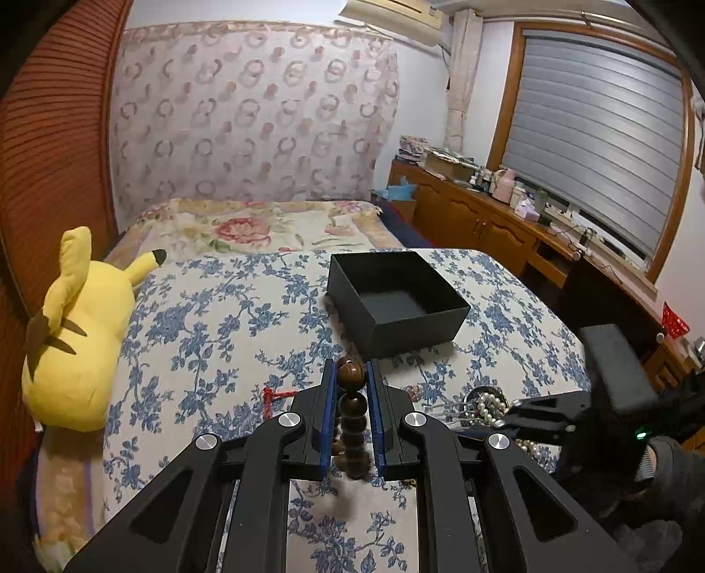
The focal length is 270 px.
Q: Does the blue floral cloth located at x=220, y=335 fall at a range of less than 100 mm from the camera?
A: no
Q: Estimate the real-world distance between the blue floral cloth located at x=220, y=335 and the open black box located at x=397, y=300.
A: around 233 mm
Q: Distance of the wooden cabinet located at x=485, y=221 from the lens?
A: around 1487 mm
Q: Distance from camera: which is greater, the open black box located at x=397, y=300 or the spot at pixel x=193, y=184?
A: the spot at pixel x=193, y=184
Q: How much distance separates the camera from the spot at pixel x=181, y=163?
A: around 1540 mm
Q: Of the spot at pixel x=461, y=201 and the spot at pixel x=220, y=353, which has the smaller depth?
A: the spot at pixel x=220, y=353
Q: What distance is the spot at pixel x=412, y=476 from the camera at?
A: around 64 mm
